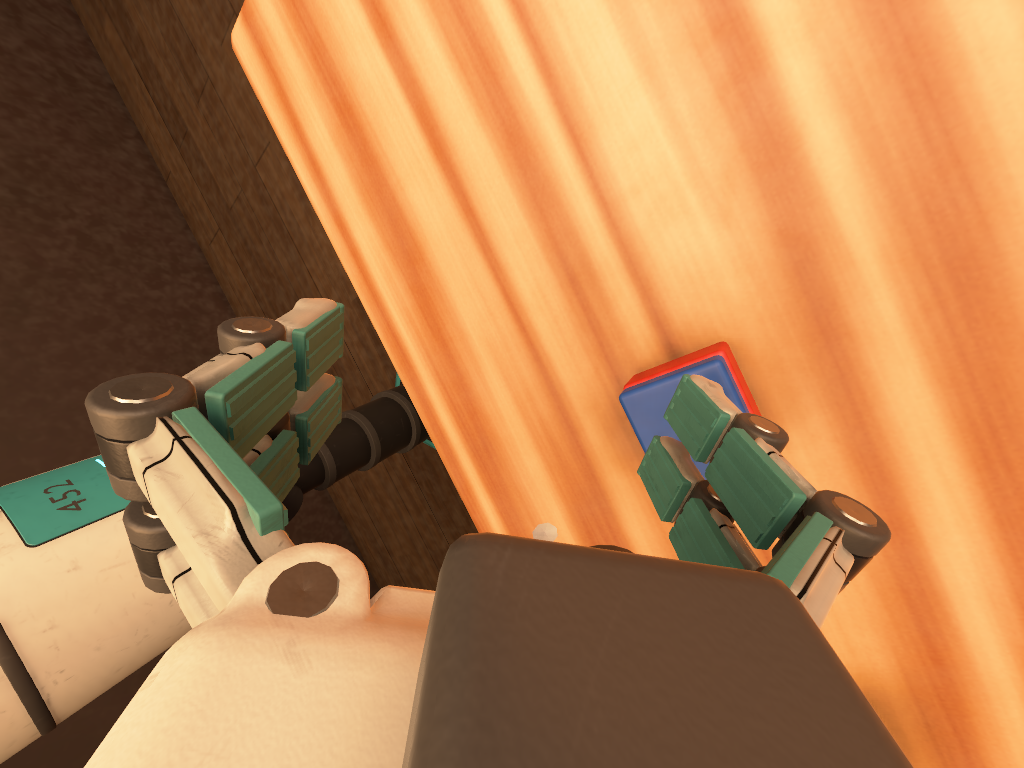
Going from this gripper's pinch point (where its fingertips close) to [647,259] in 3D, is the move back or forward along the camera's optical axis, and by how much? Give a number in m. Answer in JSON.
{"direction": "forward", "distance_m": 0.067}

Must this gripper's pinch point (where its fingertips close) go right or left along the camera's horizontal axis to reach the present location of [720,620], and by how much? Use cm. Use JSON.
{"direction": "right", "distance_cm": 1.7}

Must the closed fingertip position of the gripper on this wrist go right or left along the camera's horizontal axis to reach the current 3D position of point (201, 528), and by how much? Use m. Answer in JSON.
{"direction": "left", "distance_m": 0.043}

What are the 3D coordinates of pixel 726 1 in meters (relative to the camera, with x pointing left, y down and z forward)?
(-0.093, -0.165, 0.172)

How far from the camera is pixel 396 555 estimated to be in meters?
1.952

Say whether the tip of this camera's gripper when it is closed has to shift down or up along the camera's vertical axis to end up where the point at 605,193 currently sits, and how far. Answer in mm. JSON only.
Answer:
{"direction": "up", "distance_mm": 109}

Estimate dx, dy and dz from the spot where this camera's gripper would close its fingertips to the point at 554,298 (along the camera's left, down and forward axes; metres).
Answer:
(-0.028, -0.059, 0.101)

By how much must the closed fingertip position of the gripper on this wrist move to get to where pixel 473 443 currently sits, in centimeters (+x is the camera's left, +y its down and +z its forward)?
(2.9, 4.3, 17.0)

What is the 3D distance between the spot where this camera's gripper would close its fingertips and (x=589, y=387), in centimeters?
11.8

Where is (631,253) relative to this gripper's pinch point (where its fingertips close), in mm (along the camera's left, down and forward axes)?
(-68, -77, 70)

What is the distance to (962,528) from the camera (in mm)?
183

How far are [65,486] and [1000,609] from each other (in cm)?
81.9

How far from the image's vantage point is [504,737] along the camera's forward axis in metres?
0.021

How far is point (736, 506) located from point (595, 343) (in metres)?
0.150

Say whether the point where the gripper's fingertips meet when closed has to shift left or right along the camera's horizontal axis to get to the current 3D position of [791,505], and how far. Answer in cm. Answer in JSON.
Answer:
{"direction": "right", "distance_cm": 6.7}

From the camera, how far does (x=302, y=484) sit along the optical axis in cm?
74.6

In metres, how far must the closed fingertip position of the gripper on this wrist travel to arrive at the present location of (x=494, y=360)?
0.139

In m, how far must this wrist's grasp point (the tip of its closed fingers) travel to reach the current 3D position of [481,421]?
0.163

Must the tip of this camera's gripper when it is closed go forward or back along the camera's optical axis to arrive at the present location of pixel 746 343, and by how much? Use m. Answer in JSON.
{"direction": "forward", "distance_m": 0.055}

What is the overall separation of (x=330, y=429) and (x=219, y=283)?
2.445 m
